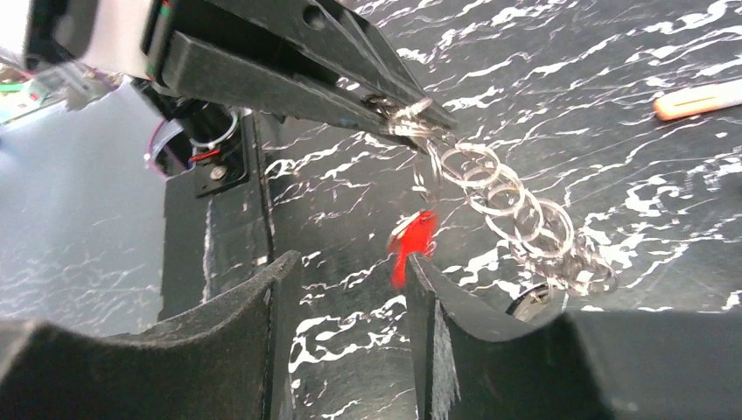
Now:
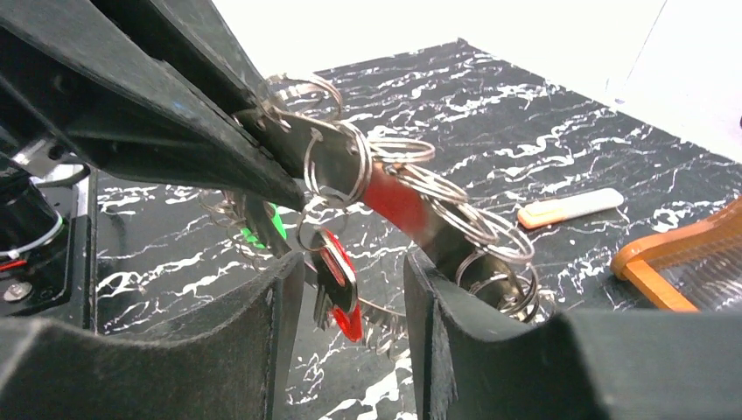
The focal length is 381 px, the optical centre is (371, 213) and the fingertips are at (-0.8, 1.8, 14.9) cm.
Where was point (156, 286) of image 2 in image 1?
[306, 171]
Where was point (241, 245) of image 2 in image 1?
[368, 139]
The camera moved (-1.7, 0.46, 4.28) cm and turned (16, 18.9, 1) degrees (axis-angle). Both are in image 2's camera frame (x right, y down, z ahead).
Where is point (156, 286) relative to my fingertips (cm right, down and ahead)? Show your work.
In image 1: (306, 171)
Lens distortion: small
Corrected for the turn = (306, 171) rotated by (-16, -18.9, -1) degrees = (161, 283)
Disparity in x = 161 - 156 = 5 px, too small to triangulate
Depth ≈ 33.6 cm
Right of the camera ≈ -19.2 cm
Down from the camera ≈ 6.5 cm
Offset = (right, down, depth) - fingertips = (-19.2, 6.5, 33.6) - (-0.8, 1.8, 14.9) = (-18.4, 4.7, 18.7) cm
Would the fingertips close on that exact spot? no
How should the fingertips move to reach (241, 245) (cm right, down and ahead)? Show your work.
In image 1: (368, 139)
Lens distortion: small
Corrected for the turn = (368, 139) rotated by (-16, -18.9, -1) degrees = (237, 247)
Disparity in x = 237 - 241 = -4 px, too small to triangulate
Depth ≈ 36.7 cm
Right of the camera = (x - centre x) · depth / focal length = (241 - 371) · 36.7 / 381 = -12.5 cm
Down from the camera = (y - centre y) · depth / focal length = (245 - 213) · 36.7 / 381 = 3.1 cm
Offset = (right, down, depth) - fingertips = (-12.5, 3.1, 36.7) - (-0.8, 1.8, 14.9) = (-11.7, 1.3, 21.8) cm
Would the fingertips close on that exact spot? no
